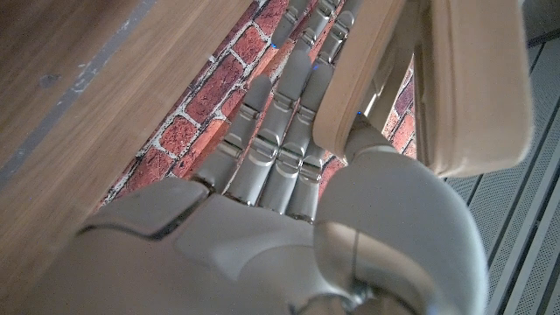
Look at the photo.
> How much farther from the viewer is the spot at <494, 260> than the spot at <177, 87>, in cm?
59.7
> Which is more close to camera, the spot at <92, 133> or the spot at <490, 211>?
spot at <92, 133>
> Compute the norm of the vector from the spot at <177, 87> to the spot at <137, 185>. Give it in cm.
23.8
> What's the depth of the spot at <258, 31> in this frame, in cm?
52.1
> How far is the spot at <137, 185> from where the picture was taken, in cm?
46.4
